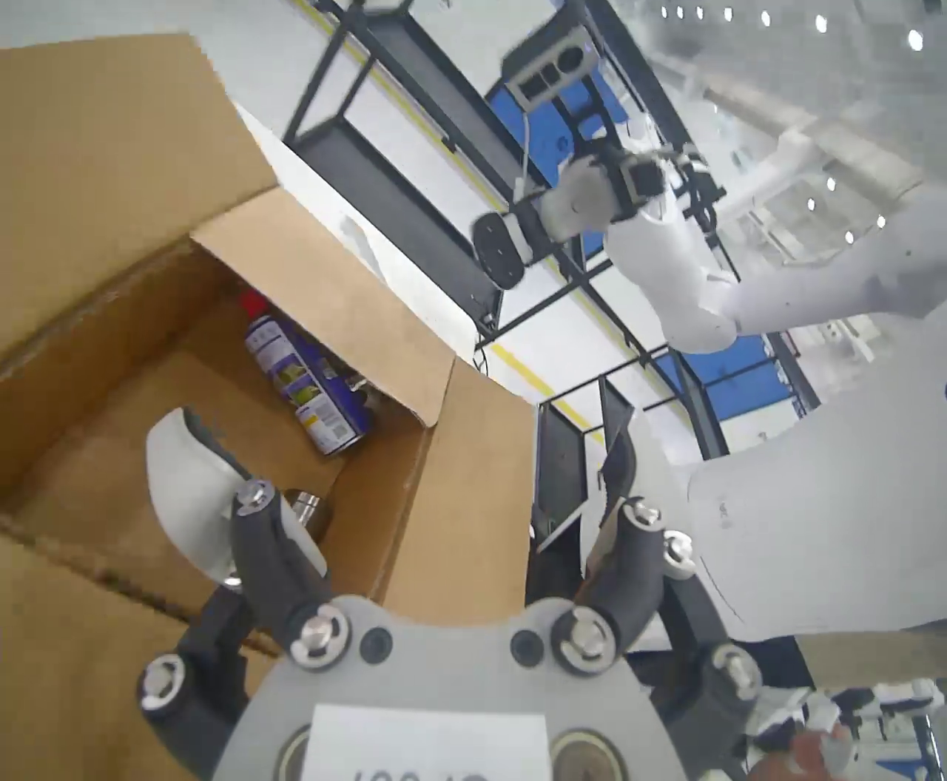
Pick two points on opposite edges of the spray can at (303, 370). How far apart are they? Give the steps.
Actual size ~ 19.8 cm
Endpoints: (247, 290), (355, 442)
Apparent size = sqrt((355 - 247)**2 + (442 - 290)**2) = 186 px
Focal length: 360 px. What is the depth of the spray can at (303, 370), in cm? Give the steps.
Distance = focal length * actual size / apparent size = 360 * 19.8 / 186 = 38.3 cm
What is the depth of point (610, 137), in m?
0.287
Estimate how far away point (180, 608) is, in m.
0.263
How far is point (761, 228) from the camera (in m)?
4.084
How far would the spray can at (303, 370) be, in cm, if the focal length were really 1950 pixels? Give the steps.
Distance = focal length * actual size / apparent size = 1950 * 19.8 / 186 = 207.6 cm
